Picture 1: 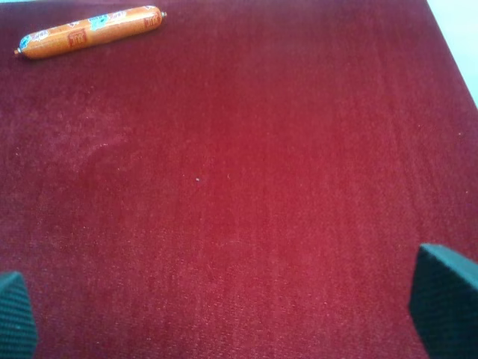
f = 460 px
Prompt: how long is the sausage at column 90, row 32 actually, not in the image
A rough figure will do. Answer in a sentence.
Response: I'd say 181mm.

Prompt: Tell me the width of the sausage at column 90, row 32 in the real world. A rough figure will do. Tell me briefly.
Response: About 30mm across.

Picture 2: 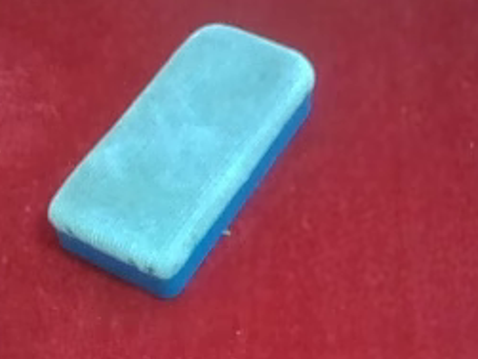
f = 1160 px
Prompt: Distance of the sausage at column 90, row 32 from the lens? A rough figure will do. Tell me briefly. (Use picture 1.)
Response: 545mm, roughly.

